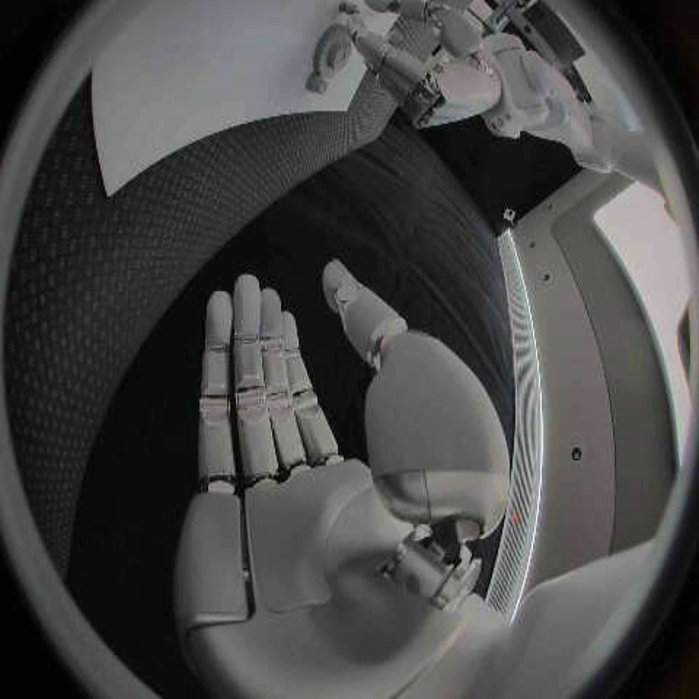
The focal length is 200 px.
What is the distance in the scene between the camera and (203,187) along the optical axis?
12.7 cm

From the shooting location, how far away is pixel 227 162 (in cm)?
13.6

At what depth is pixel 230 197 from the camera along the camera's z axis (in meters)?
0.171

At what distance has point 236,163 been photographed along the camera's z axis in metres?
0.147

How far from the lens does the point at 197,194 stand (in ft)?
0.414
